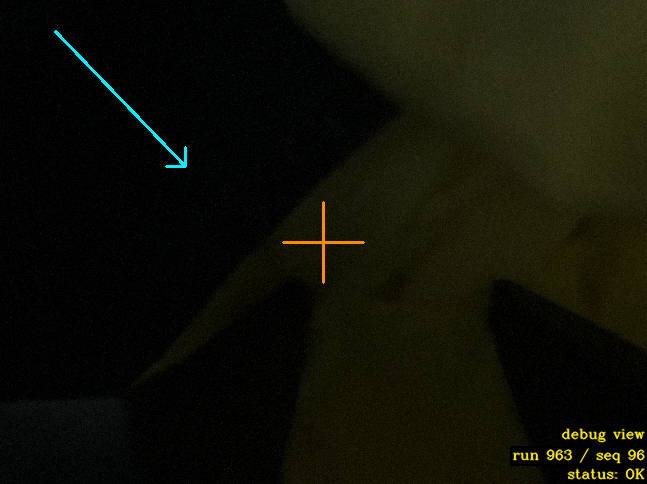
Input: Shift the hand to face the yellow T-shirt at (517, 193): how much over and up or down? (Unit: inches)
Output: It needs 0.9 inches right and 1.2 inches up.
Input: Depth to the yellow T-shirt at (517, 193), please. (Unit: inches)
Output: I'd say 3.9 inches.
